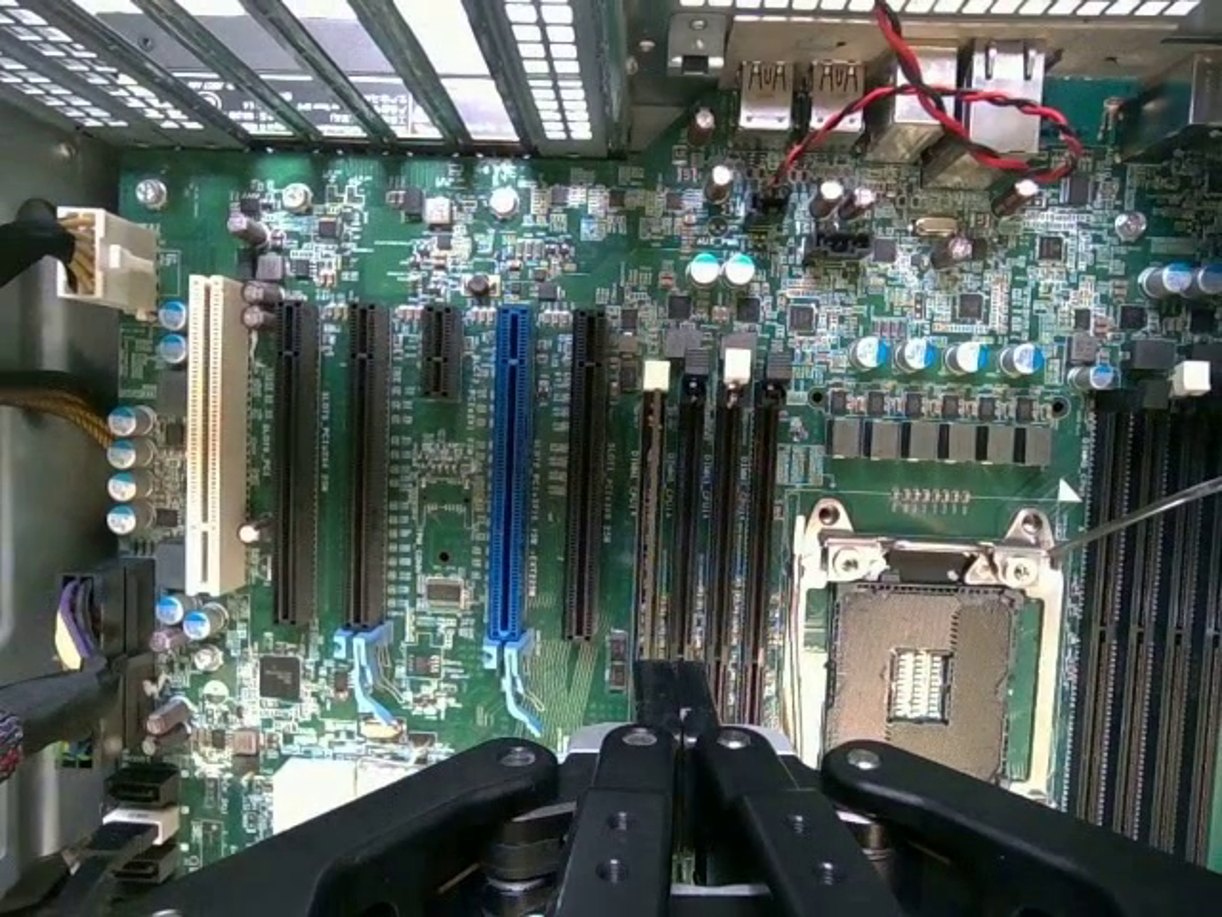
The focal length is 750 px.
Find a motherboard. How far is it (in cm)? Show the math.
Location: (510, 428)
Opposite edges: (119, 507), (1091, 437)
Size in the image = √((1091 − 119)² + (507 − 437)²) = 975 px
Real size ≈ 27.0 cm
Depth = focal length × real size / size in the image = 750 × 27.0 / 975 = 20.8 cm
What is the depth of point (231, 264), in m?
0.21
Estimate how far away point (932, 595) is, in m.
0.21
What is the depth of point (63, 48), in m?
0.16
